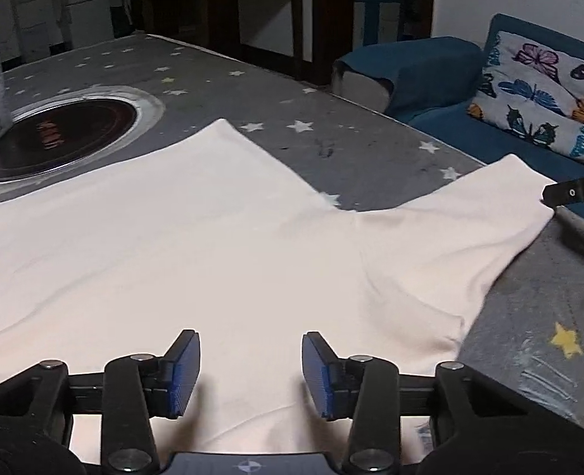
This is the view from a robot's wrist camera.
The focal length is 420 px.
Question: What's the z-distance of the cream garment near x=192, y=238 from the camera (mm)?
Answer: 277 mm

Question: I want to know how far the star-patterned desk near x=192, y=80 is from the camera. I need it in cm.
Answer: 59.2 cm

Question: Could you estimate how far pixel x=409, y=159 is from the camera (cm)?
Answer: 39.0 cm

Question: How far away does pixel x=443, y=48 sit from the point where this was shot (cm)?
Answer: 137.4 cm

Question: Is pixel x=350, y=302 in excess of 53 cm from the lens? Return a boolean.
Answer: false

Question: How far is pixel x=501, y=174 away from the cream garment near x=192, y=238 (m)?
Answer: 0.281 m

